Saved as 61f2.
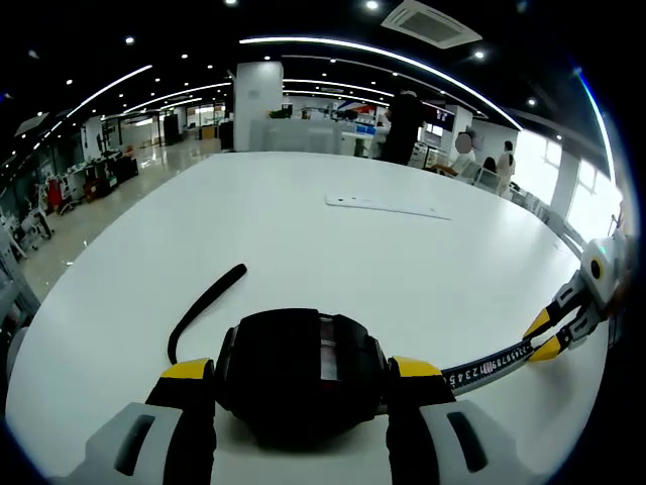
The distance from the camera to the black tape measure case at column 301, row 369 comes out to 7.1 centimeters.
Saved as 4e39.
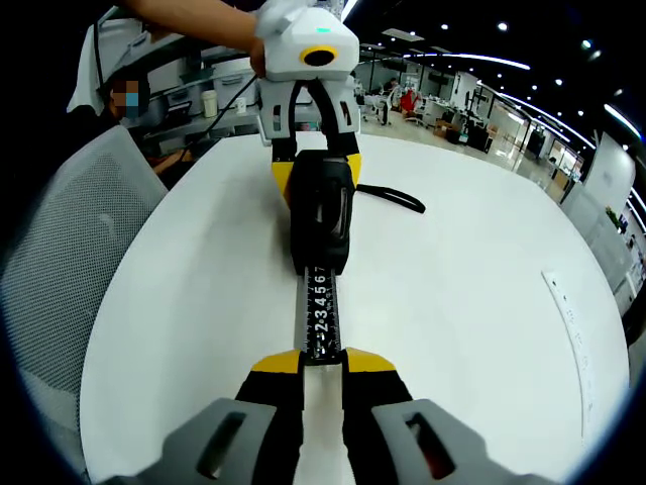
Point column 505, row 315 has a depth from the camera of 15.4 centimeters.
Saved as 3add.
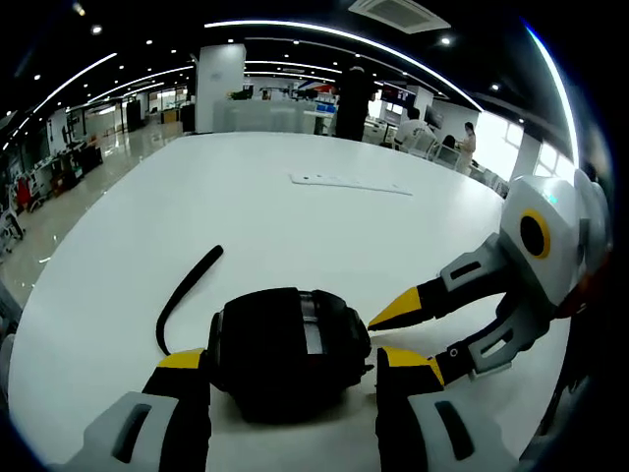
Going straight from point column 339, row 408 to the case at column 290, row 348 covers 9.6 centimeters.
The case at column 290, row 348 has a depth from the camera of 7.0 centimeters.
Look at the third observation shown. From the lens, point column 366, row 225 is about 30.1 centimeters away.
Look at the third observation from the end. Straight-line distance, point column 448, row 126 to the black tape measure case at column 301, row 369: 400.2 centimeters.
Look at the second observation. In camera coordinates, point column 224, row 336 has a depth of 13.5 centimeters.
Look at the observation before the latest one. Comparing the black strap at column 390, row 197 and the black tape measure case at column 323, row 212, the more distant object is the black strap.
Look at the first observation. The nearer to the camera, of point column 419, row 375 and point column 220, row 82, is point column 419, row 375.
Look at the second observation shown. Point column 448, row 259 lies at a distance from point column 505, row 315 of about 9.1 centimeters.
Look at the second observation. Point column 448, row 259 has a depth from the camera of 20.2 centimeters.
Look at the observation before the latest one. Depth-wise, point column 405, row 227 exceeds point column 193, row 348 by 10.9 centimeters.
